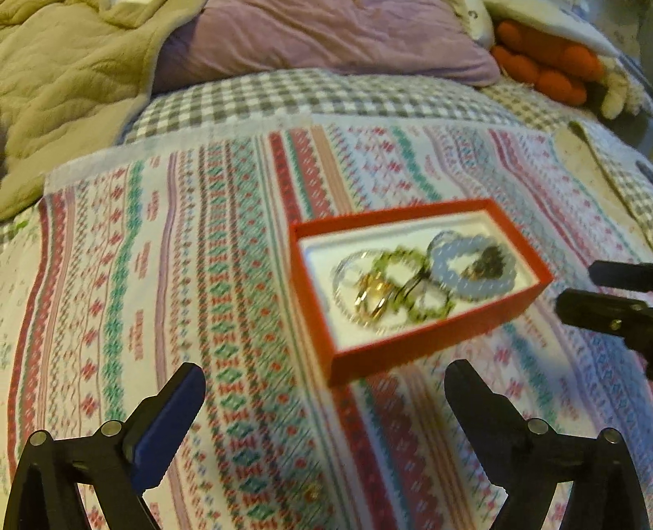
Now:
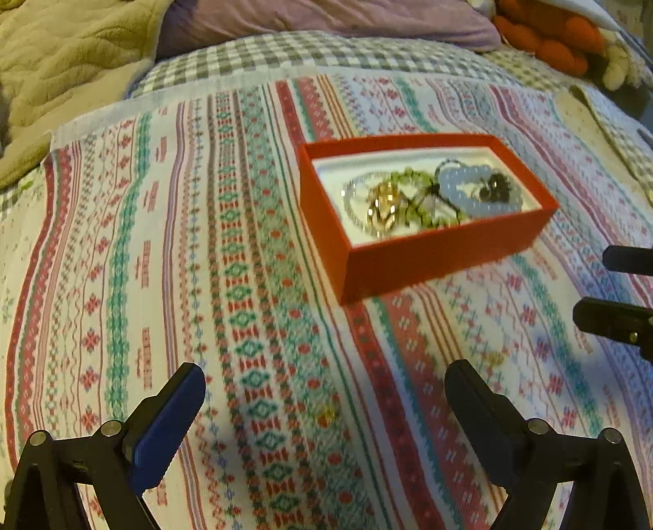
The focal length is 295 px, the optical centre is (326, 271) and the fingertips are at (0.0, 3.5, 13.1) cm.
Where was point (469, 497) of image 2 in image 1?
out of view
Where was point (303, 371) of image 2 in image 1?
[291, 451]
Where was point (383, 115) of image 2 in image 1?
[378, 171]
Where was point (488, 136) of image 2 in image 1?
[484, 200]
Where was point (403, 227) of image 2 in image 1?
[391, 315]
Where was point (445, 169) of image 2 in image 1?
[438, 243]
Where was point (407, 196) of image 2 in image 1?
[397, 283]
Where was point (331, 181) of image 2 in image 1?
[320, 262]
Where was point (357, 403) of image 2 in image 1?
[340, 480]
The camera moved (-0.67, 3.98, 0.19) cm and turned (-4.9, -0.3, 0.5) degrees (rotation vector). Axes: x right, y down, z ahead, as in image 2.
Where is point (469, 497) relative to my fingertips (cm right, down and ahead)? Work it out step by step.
In image 1: out of view, so can't triangulate
Depth ~ 12.0 cm
Right of the camera ~ 8.4 cm
Down from the camera ~ 13.3 cm
Offset = (right, down, depth) - fingertips = (8.4, 13.3, 12.0) - (0.0, 3.5, 13.1) = (8.4, 9.8, -1.1) cm
Between the fingers? no
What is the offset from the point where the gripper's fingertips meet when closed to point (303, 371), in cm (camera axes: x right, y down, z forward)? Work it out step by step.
In image 1: (291, 451)
Lens distortion: too large to triangulate
Depth ~ 16.4 cm
Right of the camera ~ -1.4 cm
Down from the camera ~ 5.8 cm
Offset = (right, down, depth) - fingertips = (-1.4, 5.8, 16.4) - (0.0, 3.5, 13.1) = (-1.4, 2.3, 3.3) cm
Between the fingers? no
